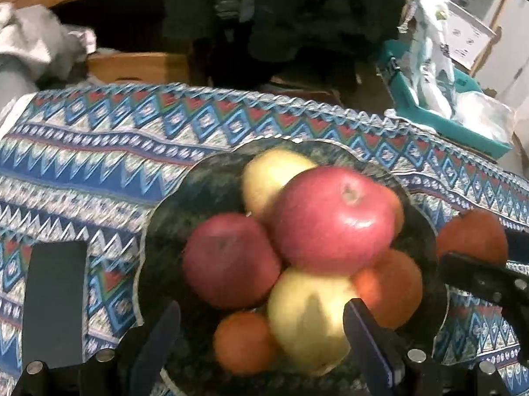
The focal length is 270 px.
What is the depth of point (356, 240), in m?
0.135
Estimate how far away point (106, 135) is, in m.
0.251
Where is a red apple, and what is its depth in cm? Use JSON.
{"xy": [334, 220], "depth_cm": 13.5}
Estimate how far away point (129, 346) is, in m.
0.074
